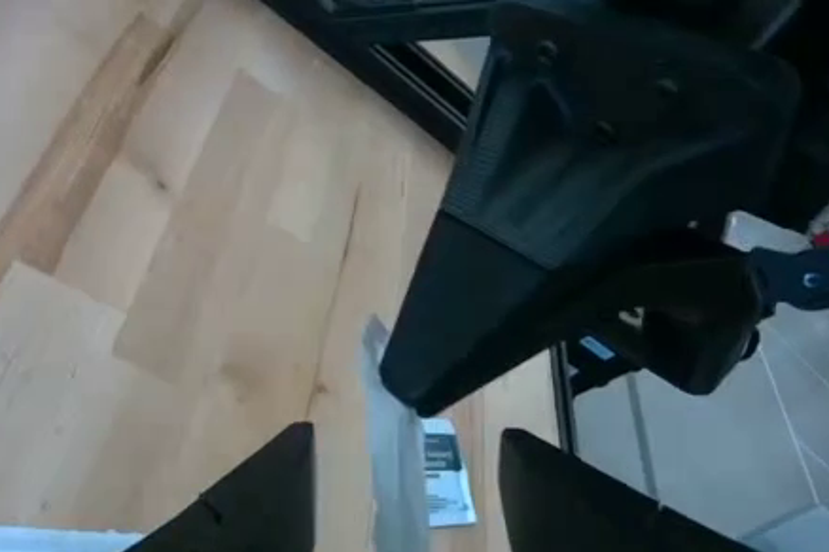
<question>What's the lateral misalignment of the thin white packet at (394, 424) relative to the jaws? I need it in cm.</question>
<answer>About 0.3 cm to the left, I think.</answer>
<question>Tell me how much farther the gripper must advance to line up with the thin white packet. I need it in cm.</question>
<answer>Looks like 0.7 cm.</answer>
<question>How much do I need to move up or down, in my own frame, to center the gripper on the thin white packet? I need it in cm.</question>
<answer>Should be 0.2 cm up.</answer>
